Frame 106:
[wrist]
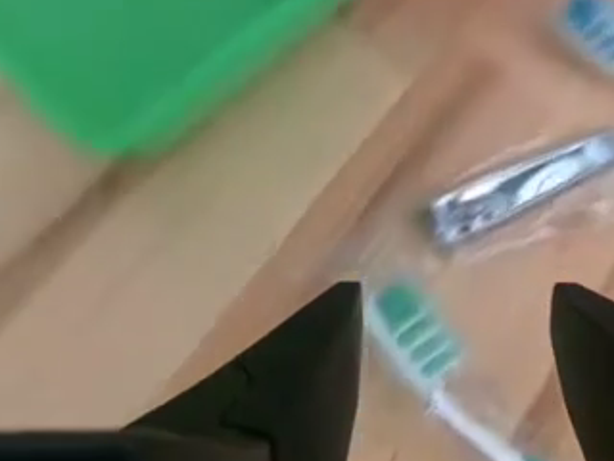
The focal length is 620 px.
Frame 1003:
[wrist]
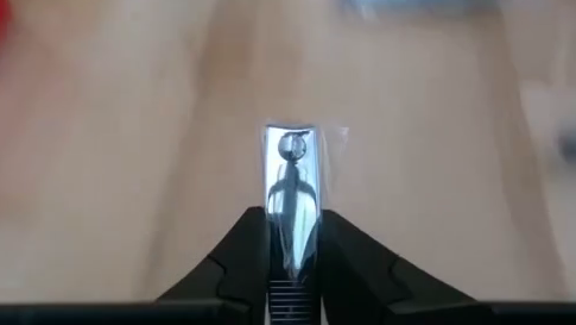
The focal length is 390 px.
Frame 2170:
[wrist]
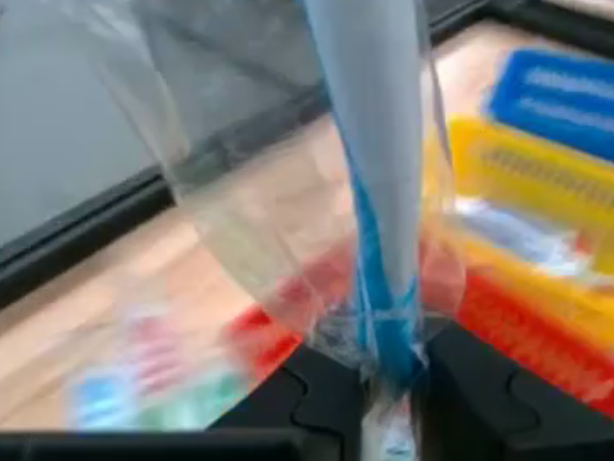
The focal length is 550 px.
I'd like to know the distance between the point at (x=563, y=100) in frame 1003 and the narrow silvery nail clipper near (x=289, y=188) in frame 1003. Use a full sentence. The real-world distance between the point at (x=563, y=100) in frame 1003 and the narrow silvery nail clipper near (x=289, y=188) in frame 1003 is approximately 14.0 cm.
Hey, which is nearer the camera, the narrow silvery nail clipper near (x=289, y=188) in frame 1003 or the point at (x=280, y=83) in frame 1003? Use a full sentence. When the narrow silvery nail clipper near (x=289, y=188) in frame 1003 and the point at (x=280, y=83) in frame 1003 are compared by distance to the camera, the closer is the narrow silvery nail clipper near (x=289, y=188) in frame 1003.
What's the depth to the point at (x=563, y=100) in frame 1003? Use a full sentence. Seen from the camera, the point at (x=563, y=100) in frame 1003 lies at a depth of 17.3 cm.
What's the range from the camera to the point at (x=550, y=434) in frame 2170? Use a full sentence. The picture puts the point at (x=550, y=434) in frame 2170 at a depth of 5.6 cm.
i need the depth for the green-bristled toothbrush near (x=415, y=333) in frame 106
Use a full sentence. The green-bristled toothbrush near (x=415, y=333) in frame 106 lies at roughly 18.8 cm from the camera.
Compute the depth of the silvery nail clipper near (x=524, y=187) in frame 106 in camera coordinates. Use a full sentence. In camera coordinates, the silvery nail clipper near (x=524, y=187) in frame 106 has a depth of 19.6 cm.
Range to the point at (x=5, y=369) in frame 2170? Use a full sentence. The camera's distance to the point at (x=5, y=369) in frame 2170 comes out to 29.2 cm.
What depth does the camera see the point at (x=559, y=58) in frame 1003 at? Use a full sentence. As far as I can tell, the point at (x=559, y=58) in frame 1003 is 18.5 cm from the camera.
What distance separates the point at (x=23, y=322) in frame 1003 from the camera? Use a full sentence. The range from the camera to the point at (x=23, y=322) in frame 1003 is 3.3 cm.
